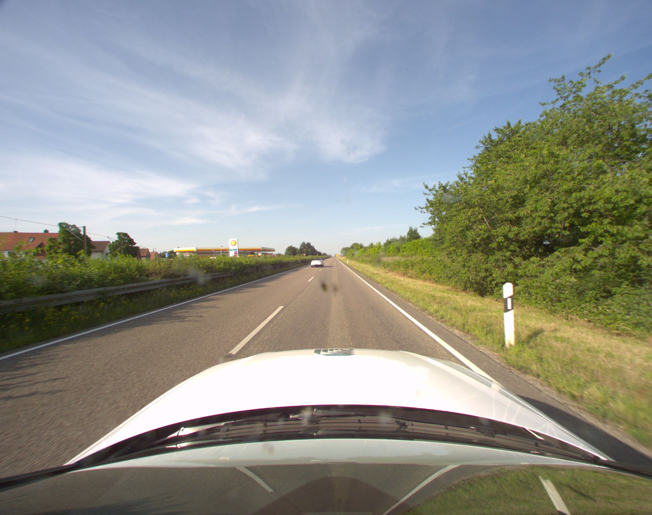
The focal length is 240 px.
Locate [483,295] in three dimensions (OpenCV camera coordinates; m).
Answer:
(7.11, 1.79, 11.35)

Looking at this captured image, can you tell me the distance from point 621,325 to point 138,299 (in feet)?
43.3

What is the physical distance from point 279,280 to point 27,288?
40.2 ft

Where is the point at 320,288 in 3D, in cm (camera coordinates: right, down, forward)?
(-48, 160, 1205)

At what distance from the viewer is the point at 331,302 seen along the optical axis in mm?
8322

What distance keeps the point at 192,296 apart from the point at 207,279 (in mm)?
2820

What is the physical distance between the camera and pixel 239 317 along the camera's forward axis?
6.33m

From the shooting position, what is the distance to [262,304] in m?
8.22

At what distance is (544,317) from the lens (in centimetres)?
675

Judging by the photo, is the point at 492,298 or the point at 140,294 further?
the point at 492,298

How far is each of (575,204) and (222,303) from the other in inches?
490

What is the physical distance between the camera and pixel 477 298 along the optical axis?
31.6 feet

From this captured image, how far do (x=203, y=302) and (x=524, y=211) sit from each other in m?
11.3

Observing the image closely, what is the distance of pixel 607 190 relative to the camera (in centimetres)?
572

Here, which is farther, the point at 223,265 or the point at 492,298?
the point at 223,265

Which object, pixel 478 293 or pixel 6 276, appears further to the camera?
pixel 478 293

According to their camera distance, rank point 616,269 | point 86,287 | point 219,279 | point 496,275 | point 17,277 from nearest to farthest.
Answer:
1. point 17,277
2. point 86,287
3. point 616,269
4. point 496,275
5. point 219,279

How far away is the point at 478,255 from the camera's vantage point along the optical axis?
1052 cm

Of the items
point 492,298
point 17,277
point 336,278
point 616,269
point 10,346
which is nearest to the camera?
point 10,346

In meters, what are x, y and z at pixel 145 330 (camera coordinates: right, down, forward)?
(-4.05, 1.60, 5.34)

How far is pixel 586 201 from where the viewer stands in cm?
651

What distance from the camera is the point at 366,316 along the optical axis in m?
6.21

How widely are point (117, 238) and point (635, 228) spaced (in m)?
89.8
